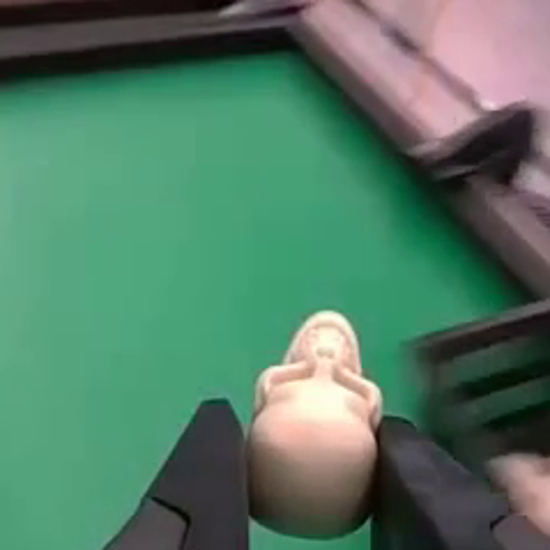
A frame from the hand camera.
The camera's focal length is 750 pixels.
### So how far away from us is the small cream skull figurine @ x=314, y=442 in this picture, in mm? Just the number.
92

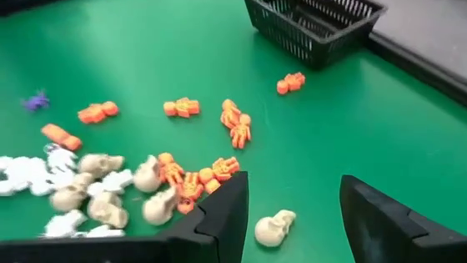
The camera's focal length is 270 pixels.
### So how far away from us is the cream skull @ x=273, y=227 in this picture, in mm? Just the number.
194

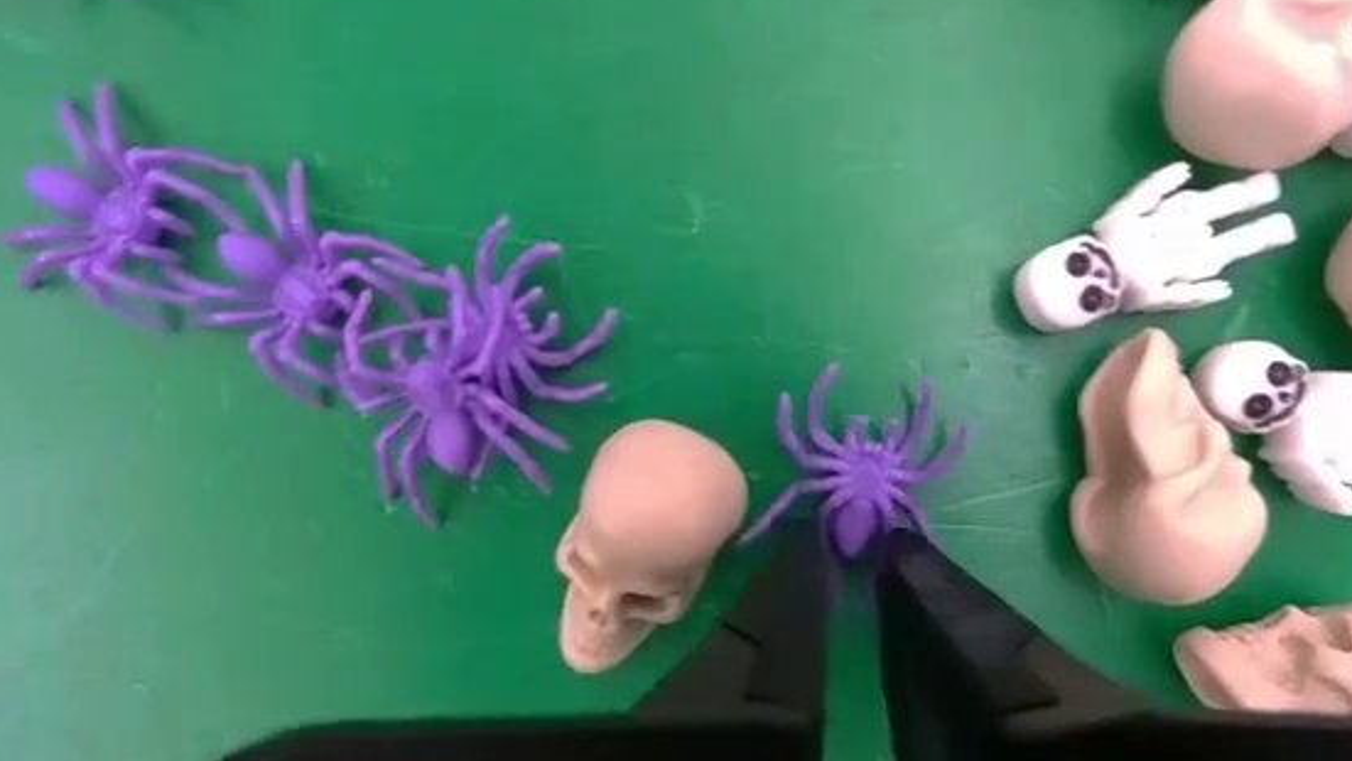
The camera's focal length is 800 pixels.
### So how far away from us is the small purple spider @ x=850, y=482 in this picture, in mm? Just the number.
106

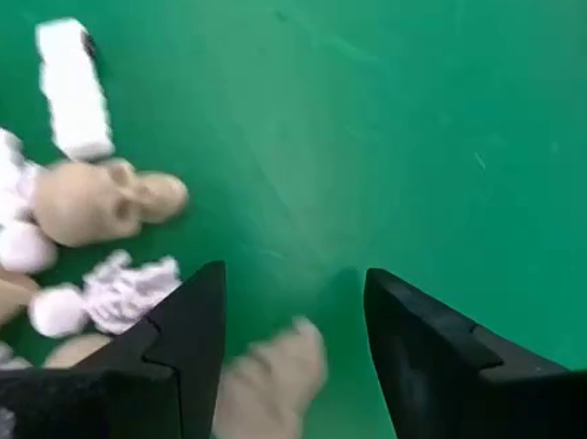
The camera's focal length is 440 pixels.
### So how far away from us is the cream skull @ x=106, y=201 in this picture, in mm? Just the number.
96

